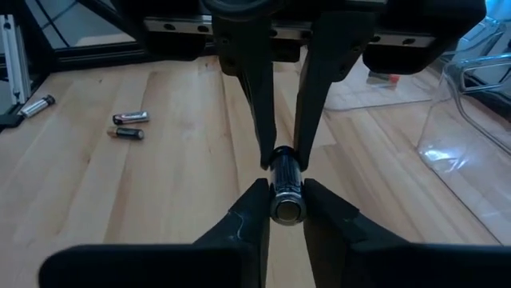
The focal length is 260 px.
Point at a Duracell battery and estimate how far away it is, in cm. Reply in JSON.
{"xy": [117, 132], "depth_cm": 35.8}
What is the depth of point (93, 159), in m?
0.331
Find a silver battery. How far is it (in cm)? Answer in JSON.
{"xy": [29, 111], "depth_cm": 40.1}
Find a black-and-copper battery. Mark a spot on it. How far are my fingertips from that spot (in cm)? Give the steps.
Where the fingertips would meet: pixel (282, 190), depth ≈ 10.9 cm
Black-and-copper battery: pixel (133, 117), depth ≈ 38.0 cm
Forward = object depth - fingertip depth = 38.0 - 10.9 = 27.1 cm
Right of the fingertips ≈ -19.3 cm
Down from the fingertips ≈ -6.0 cm
Straight-line distance = √(forward² + right² + down²) = √(27.1² + (-19.3)² + (-6.0)²) = 33.8 cm
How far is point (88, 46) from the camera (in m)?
0.539
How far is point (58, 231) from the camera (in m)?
0.259
